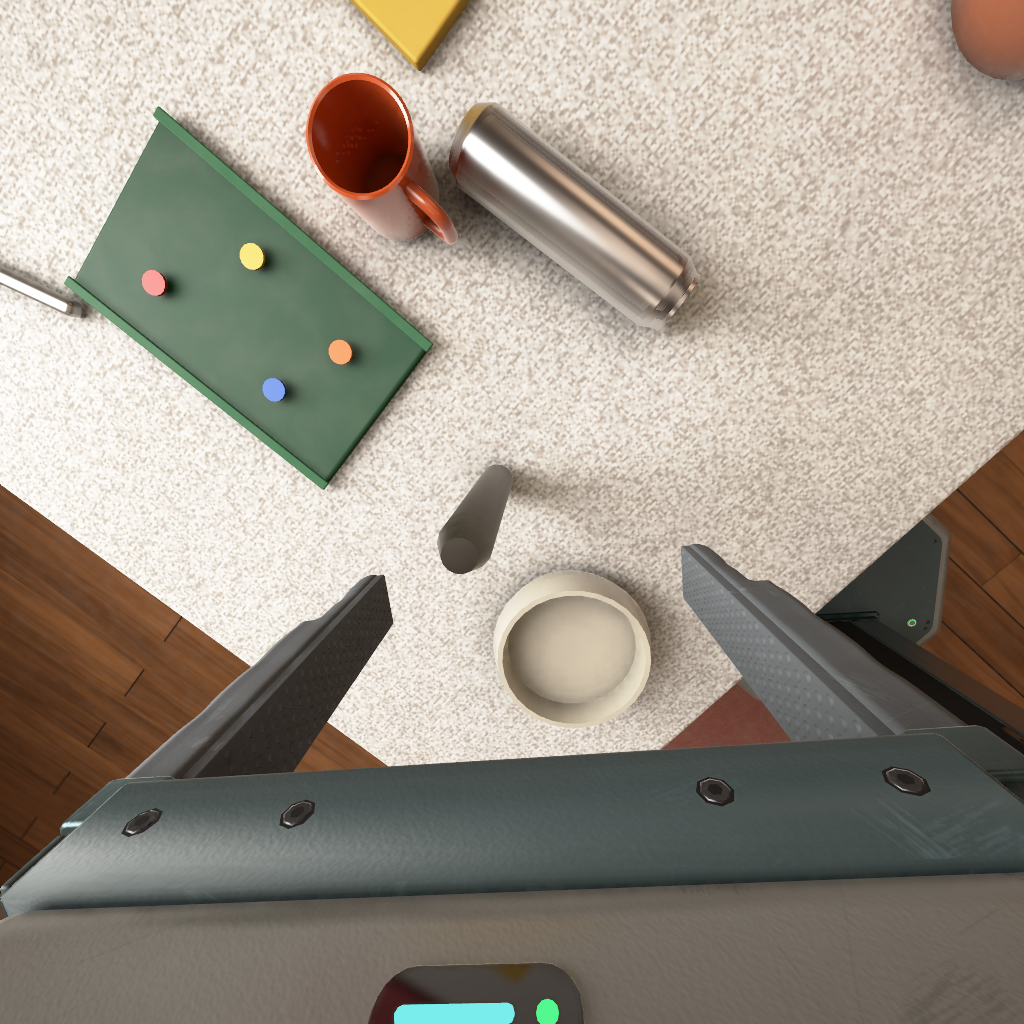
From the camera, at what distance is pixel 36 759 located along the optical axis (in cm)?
156.9

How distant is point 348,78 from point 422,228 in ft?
0.363

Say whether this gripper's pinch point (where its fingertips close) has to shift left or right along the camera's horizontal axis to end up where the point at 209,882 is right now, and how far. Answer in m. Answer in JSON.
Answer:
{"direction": "left", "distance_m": 0.047}

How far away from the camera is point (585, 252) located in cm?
37.1

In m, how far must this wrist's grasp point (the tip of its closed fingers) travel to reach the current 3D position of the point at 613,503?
0.288

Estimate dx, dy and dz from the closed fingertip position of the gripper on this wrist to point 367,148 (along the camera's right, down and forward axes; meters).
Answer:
(-0.129, -0.334, 0.182)

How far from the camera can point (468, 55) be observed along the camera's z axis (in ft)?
1.287

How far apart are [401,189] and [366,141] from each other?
8.9 centimetres

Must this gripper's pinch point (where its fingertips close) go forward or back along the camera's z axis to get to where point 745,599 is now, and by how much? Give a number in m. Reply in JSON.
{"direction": "back", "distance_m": 0.064}

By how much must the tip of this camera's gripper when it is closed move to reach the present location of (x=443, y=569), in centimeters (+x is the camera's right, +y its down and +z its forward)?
(-8.2, 2.9, 29.5)

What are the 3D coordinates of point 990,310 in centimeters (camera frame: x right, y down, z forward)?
(42.7, -18.0, 41.7)

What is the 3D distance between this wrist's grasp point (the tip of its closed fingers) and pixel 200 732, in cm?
12.8

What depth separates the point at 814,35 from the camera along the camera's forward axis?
37.7 cm

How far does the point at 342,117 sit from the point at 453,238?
0.109m

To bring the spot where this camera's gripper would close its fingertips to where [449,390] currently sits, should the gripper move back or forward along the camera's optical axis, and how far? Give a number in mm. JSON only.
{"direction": "forward", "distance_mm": 251}

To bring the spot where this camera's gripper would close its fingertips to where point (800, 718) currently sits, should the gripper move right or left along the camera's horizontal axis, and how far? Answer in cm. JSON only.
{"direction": "right", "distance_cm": 5.9}

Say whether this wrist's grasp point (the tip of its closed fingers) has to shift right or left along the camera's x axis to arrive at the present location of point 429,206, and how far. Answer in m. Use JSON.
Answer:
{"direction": "left", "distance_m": 0.069}

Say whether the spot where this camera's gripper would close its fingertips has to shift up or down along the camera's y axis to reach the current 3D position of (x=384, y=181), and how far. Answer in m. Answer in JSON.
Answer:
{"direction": "up", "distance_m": 0.325}

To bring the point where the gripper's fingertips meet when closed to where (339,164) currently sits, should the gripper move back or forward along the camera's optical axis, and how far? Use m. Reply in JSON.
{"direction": "forward", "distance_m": 0.161}

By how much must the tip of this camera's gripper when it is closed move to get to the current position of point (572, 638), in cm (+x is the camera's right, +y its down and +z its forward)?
(5.4, 9.8, 27.6)
